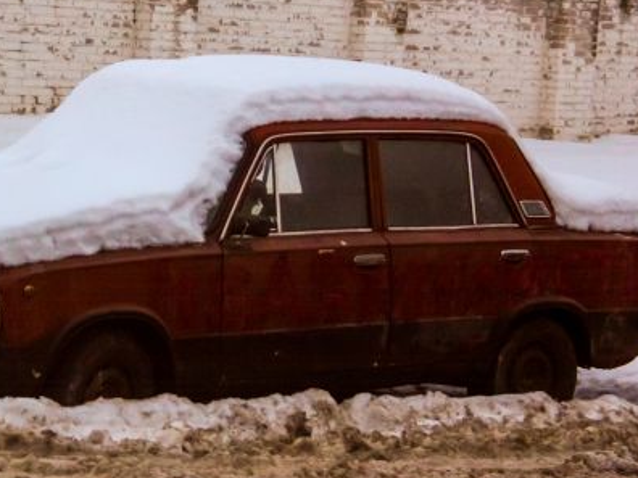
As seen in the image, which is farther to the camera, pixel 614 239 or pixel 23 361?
pixel 614 239

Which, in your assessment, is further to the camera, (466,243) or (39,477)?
(466,243)

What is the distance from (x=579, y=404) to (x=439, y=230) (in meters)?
1.15

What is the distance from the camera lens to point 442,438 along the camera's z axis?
8198 mm

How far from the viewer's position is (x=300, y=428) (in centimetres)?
805

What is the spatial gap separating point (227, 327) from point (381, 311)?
0.87m

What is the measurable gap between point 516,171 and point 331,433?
1902 millimetres

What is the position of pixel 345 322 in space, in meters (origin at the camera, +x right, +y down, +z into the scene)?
(0.12, 0.40, 8.47)

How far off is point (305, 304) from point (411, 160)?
100cm

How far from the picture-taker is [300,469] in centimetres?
746

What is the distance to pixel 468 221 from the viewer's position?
897 centimetres

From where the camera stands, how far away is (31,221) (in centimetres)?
758

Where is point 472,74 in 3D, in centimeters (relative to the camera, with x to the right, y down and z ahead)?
(182, -195, 2139)

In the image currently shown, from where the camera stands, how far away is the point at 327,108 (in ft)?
28.2

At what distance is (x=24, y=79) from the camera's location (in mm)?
18519

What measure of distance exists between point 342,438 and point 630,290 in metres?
2.23

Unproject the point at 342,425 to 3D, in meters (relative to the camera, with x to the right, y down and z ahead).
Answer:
(0.11, 0.85, 8.18)

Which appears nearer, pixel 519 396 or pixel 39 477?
pixel 39 477

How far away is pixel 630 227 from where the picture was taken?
9.58m

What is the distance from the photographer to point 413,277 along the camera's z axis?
28.4 feet

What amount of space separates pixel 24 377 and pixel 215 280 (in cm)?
99
